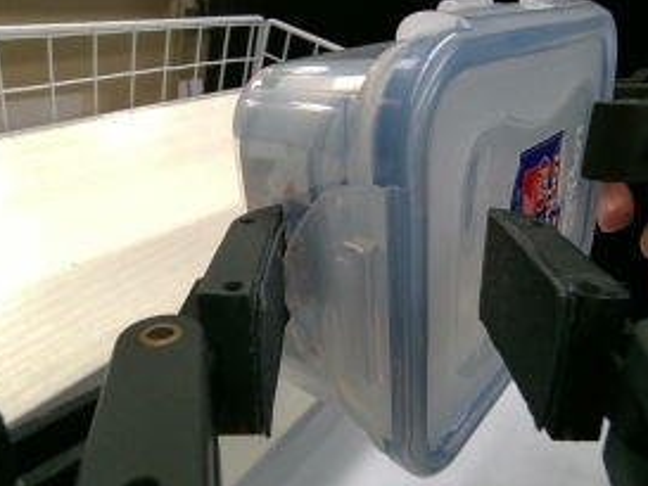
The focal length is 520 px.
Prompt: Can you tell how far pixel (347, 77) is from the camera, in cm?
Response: I'd estimate 10.2 cm.

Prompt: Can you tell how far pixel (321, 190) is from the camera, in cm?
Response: I'd estimate 10.5 cm.

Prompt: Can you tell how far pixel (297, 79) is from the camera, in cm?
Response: I'd estimate 11.5 cm.

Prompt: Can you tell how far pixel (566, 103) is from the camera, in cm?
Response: I'd estimate 14.8 cm.

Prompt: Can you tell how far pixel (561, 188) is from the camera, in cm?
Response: I'd estimate 16.1 cm.

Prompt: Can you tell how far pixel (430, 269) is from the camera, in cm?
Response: I'd estimate 9.8 cm.

